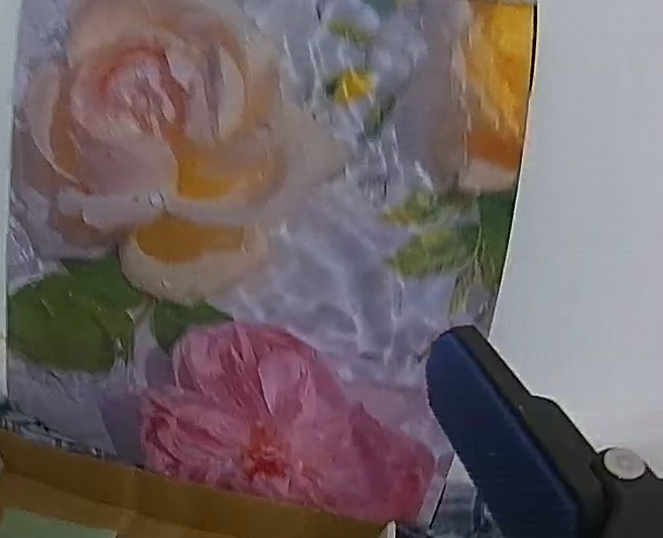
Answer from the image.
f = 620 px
1. Let me know the depth of the spot at (316,291). Measure in inches.
The camera is separated from the spot at (316,291) by 12.7 inches.
2. What's the camera depth reading for the spot at (94,60)? Measure in inches.
Along the camera's viewing axis, the spot at (94,60) is 12.6 inches out.
3. Which of these two is further from the camera: the spot at (635,433), the spot at (533,405)?
When the spot at (635,433) and the spot at (533,405) are compared by camera distance, the farther is the spot at (635,433).
4. Is the spot at (182,50) out past 5.5 inches from the camera? Write 1 for yes and 0 for no.
1
